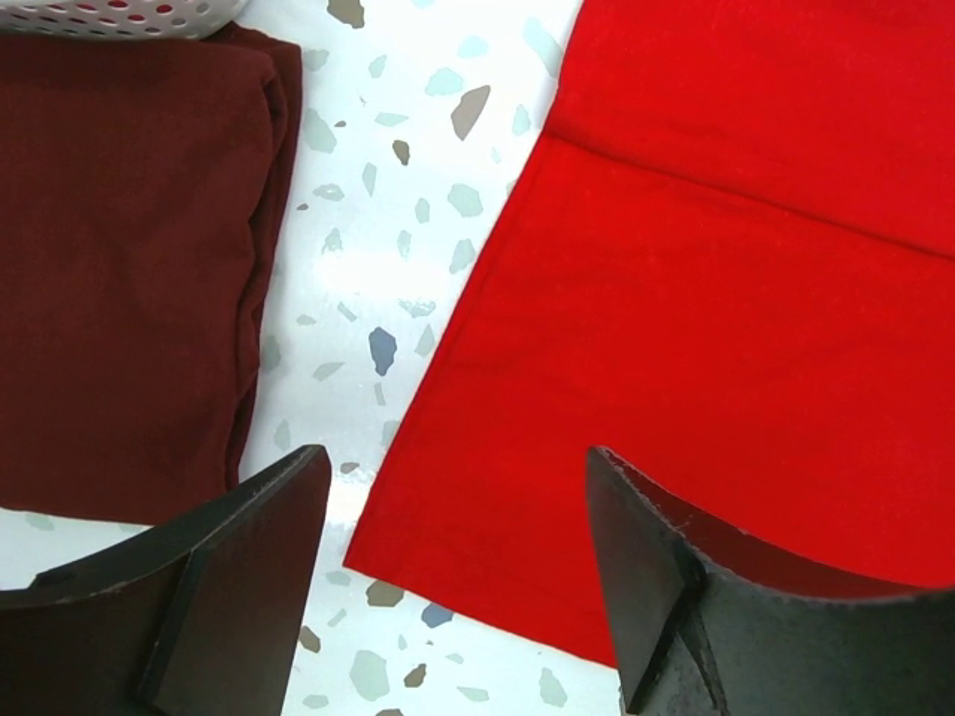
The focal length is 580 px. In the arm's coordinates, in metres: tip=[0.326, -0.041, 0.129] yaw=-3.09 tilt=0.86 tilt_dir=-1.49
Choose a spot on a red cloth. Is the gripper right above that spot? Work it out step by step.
Red cloth: at (711, 290)
Where the gripper would land: (476, 420)
Gap right in the image ~ 0.108 m
Gap up in the image ~ 0.060 m
Image right, in the arm's axes = (cos(yaw), sin(yaw)) = (cos(-3.09), sin(-3.09)) = (-0.999, -0.052)
Image up, in the arm's axes = (-sin(yaw), cos(yaw)) = (0.052, -0.999)
Move = gap right * image right + gap up * image up = 0.108 * (-0.999, -0.052) + 0.060 * (0.052, -0.999) = (-0.105, -0.066) m
New position = tip + move = (0.326, -0.041) + (-0.105, -0.066) = (0.221, -0.107) m
Distance to move = sqrt((-0.105)**2 + (-0.066)**2) = 0.124 m
Lined up (within 0.02 m)? 0.124 >= 0.02, so no
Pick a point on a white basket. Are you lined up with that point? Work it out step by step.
White basket: at (91, 26)
Where the gripper would land: (476, 420)
Gap right in the image ~ -0.155 m
Gap up in the image ~ 0.162 m
Image right, in the arm's axes = (cos(yaw), sin(yaw)) = (cos(-3.09), sin(-3.09)) = (-0.999, -0.052)
Image up, in the arm's axes = (-sin(yaw), cos(yaw)) = (0.052, -0.999)
Move = gap right * image right + gap up * image up = -0.155 * (-0.999, -0.052) + 0.162 * (0.052, -0.999) = (0.163, -0.154) m
New position = tip + move = (0.326, -0.041) + (0.163, -0.154) = (0.489, -0.195) m
Distance to move = sqrt(0.163**2 + (-0.154)**2) = 0.224 m
Lined up (within 0.02 m)? 0.224 >= 0.02, so no
